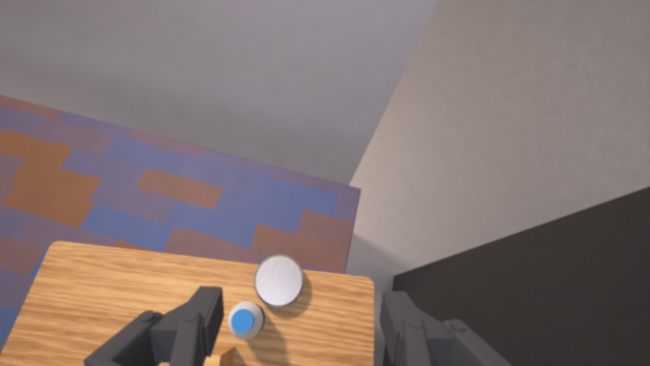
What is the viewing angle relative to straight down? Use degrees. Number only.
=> 23
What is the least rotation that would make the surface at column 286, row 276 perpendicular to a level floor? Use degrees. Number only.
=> 90
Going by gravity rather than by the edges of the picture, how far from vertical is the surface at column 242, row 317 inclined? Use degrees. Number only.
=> 90
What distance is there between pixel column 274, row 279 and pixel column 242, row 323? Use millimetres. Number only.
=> 104
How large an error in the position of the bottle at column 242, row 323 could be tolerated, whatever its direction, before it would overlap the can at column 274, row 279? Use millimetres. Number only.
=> 8
